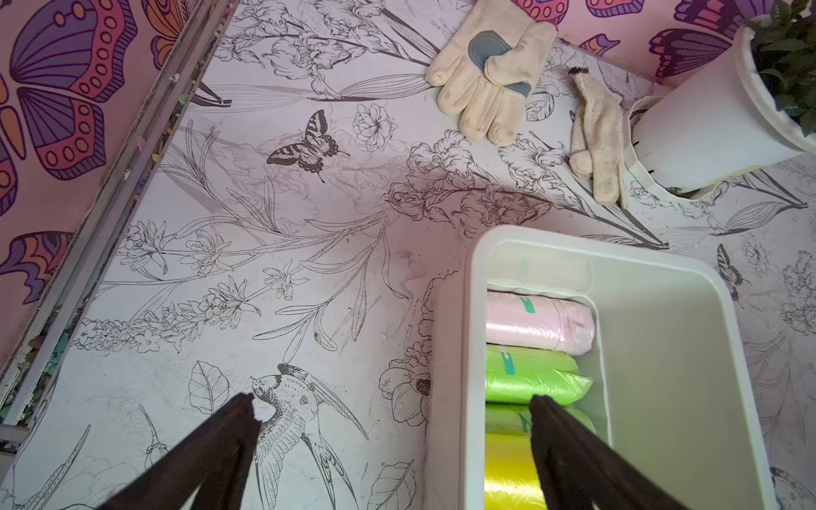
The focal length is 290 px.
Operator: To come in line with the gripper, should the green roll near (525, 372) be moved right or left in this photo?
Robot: left
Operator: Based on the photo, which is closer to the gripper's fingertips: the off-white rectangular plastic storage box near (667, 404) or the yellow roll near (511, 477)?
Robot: the yellow roll
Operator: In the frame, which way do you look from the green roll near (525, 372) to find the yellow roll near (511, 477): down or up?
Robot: down
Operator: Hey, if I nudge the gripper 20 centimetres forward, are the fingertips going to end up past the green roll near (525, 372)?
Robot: yes
